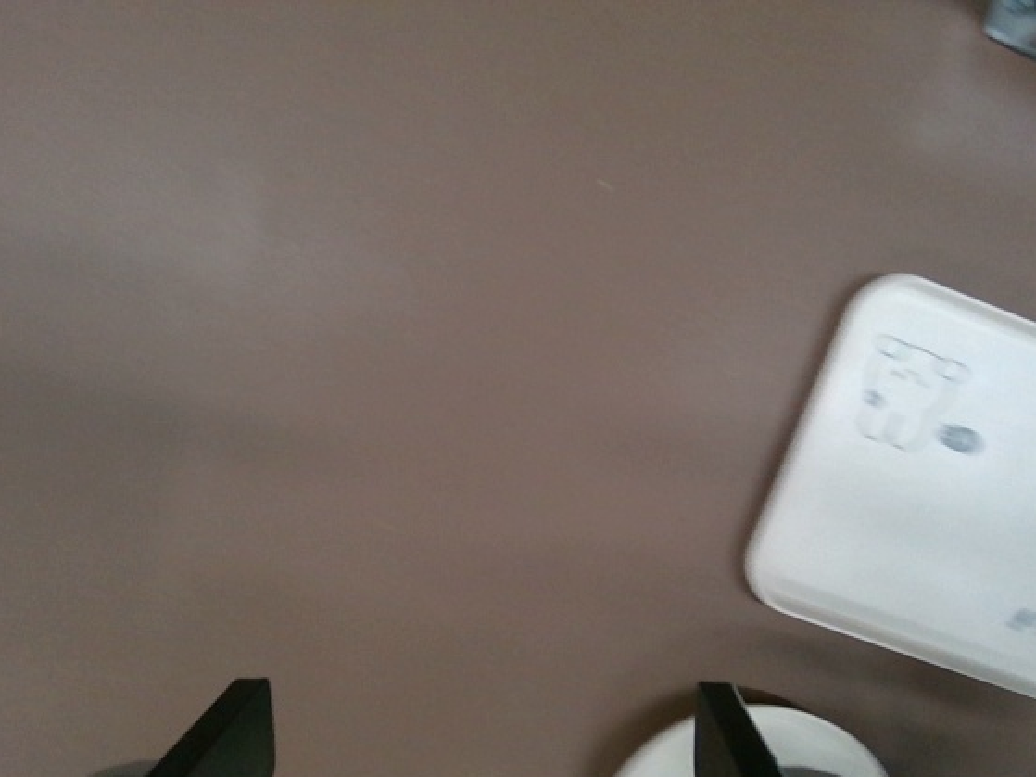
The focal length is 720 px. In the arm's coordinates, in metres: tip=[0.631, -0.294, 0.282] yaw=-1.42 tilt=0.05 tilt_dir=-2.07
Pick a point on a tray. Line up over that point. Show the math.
Tray: pixel (959, 501)
Where the gripper would land: (493, 498)
Gap right in the picture ~ 0.298 m
Gap up in the picture ~ -0.011 m
Picture right, in the arm's axes = (cos(yaw), sin(yaw)) = (cos(-1.42), sin(-1.42)) = (0.150, -0.989)
Picture up, in the arm's axes = (-sin(yaw), cos(yaw)) = (0.989, 0.150)
Move = gap right * picture right + gap up * picture up = 0.298 * (0.150, -0.989) + (-0.011) * (0.989, 0.150) = (0.034, -0.296) m
Target = tip + move = (0.631, -0.294) + (0.034, -0.296) = (0.665, -0.590) m
Length of the move = sqrt(0.034**2 + (-0.296)**2) = 0.298 m
Lined up to begin with (within 0.02 m)? 0.298 >= 0.02, so no
